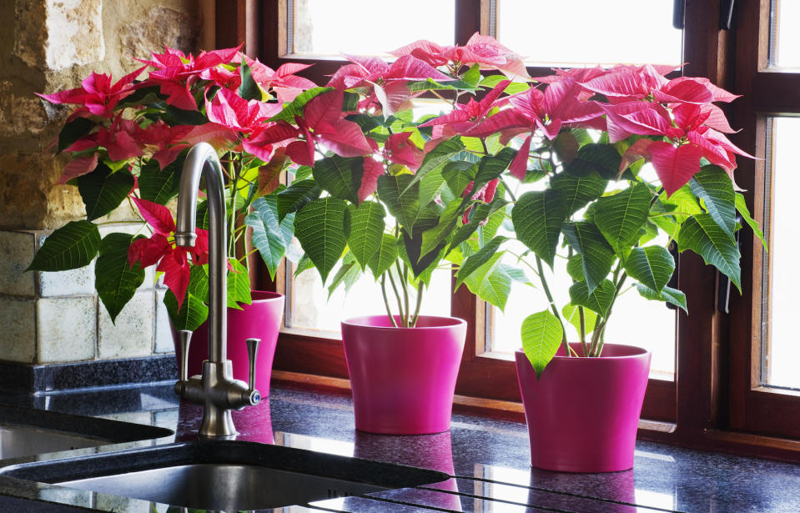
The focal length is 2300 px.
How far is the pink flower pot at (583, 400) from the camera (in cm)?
248.2
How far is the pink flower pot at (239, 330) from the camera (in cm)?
286.7
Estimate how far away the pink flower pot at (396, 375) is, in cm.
266.9
